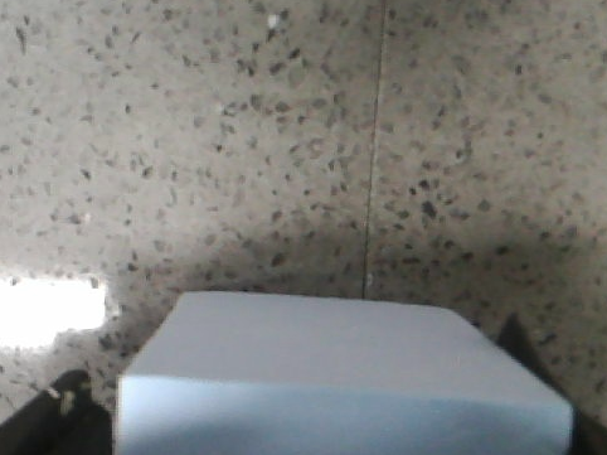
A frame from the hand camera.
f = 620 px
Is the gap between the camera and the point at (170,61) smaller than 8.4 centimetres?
no

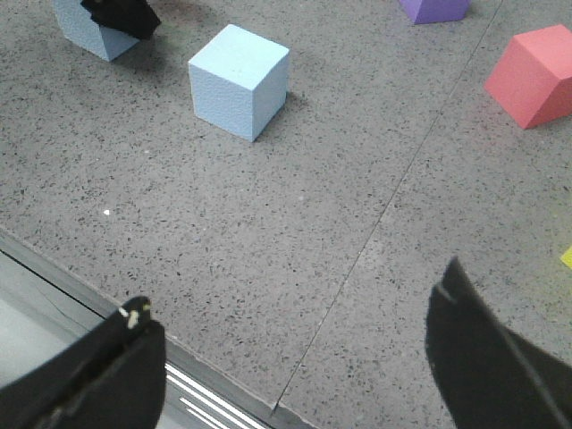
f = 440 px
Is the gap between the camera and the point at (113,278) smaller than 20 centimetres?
no

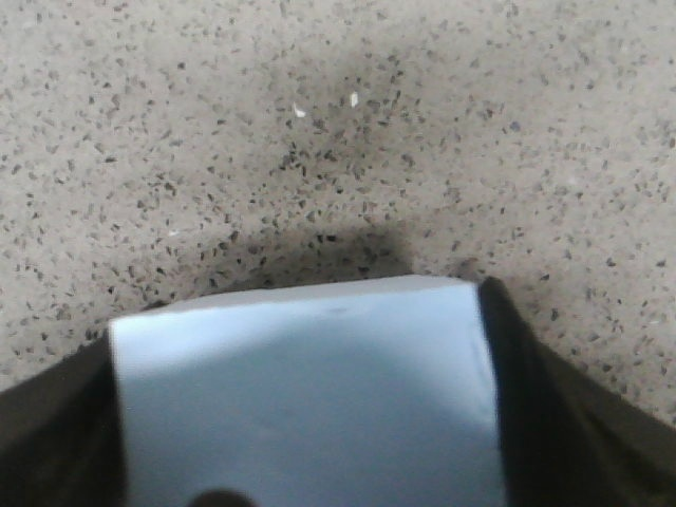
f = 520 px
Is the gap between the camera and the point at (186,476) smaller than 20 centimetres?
yes

